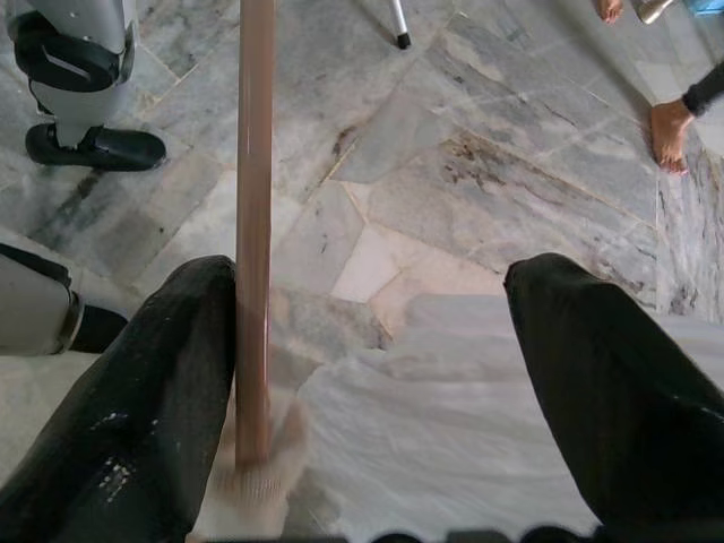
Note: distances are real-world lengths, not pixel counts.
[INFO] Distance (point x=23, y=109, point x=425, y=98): 74.7 cm.
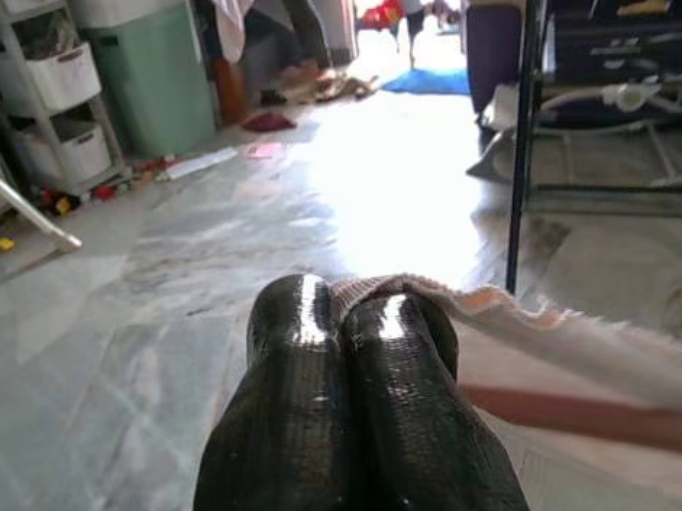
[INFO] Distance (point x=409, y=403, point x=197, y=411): 113.3 cm.
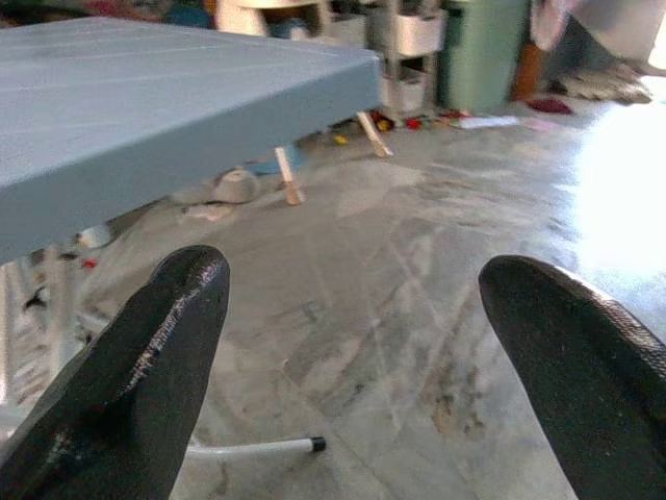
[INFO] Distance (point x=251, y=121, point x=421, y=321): 86.4 cm.
